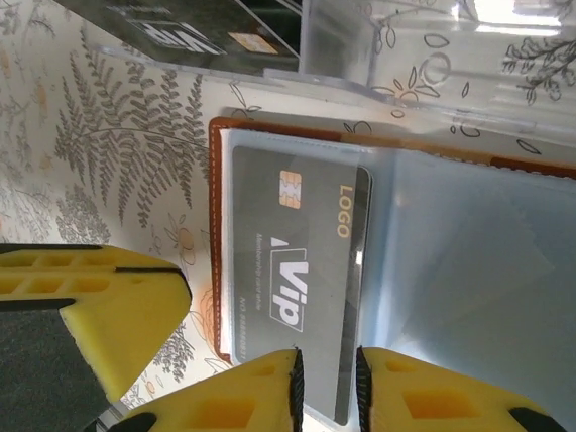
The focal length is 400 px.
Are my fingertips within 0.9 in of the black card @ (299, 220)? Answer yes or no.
No.
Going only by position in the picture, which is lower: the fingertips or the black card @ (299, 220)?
The fingertips.
